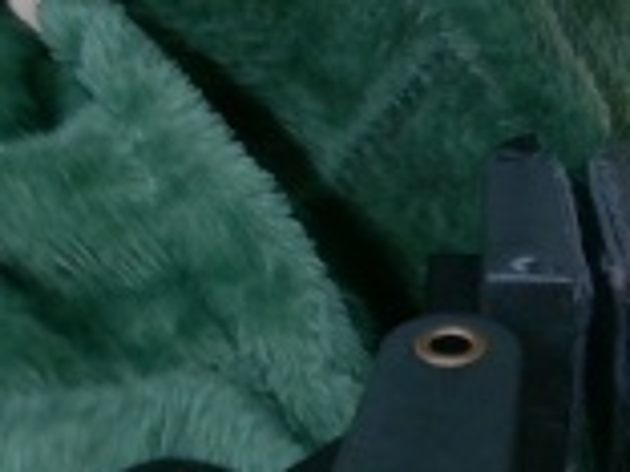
The camera's distance to the surface at <183, 357> comes out to 10.7 cm.
Comparing the surface at <341, 348> and the surface at <115, 171>, the more distant object is the surface at <115, 171>.
The plush @ <393, 38> appears at a camera distance of 9.8 cm.
Between the surface at <119, 119> and the plush @ <393, 38>, the distance is 4.4 cm.
Measured from the camera, the surface at <119, 119> is 12.4 cm away.
Between the surface at <559, 361> and the surface at <361, 268>, the one that lies farther from the camera is the surface at <361, 268>.
